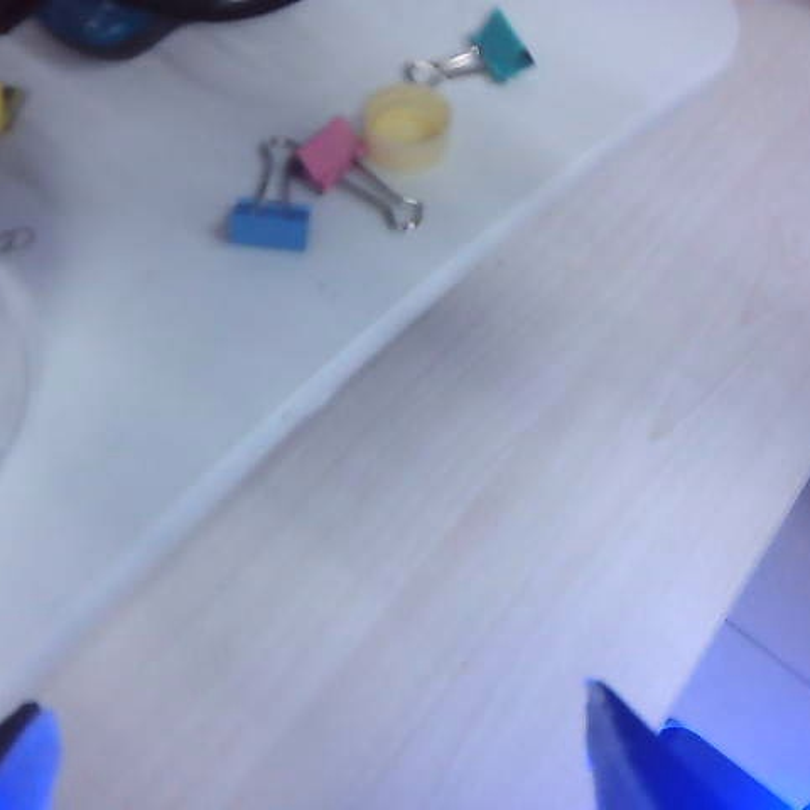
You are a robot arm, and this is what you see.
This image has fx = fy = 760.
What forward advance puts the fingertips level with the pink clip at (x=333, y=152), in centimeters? About 21.7cm.
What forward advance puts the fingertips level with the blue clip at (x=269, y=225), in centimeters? About 18.8cm.
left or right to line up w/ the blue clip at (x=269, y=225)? Confirmed: left.
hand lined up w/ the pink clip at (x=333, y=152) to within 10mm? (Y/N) N.
